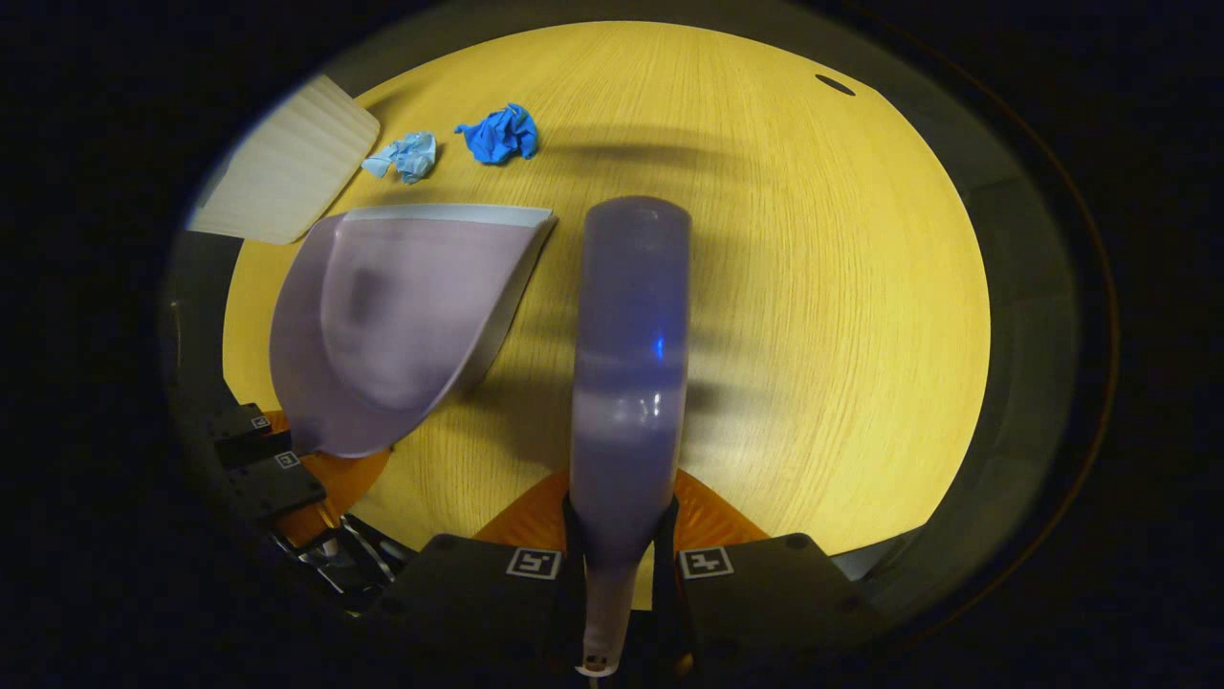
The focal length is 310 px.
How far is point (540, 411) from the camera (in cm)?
14.5
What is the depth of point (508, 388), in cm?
14.6
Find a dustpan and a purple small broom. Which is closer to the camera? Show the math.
Dustpan: pixel (402, 306), depth ≈ 15.1 cm
Purple small broom: pixel (631, 344), depth ≈ 8.6 cm
Depths: 8.6 < 15.1
Closer: purple small broom
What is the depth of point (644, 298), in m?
0.085
